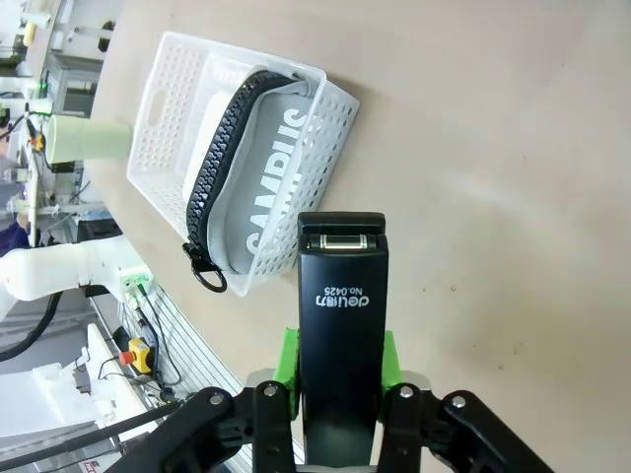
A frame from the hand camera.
In the comparison between point <511, 410> and the black stapler at <342, 297>, the closer to the camera is the black stapler at <342, 297>.
Measured from the camera, the farther of point <409, 159> and point <154, 71> is point <154, 71>.
In this image, the depth of point <322, 223> is roughly 11 centimeters.
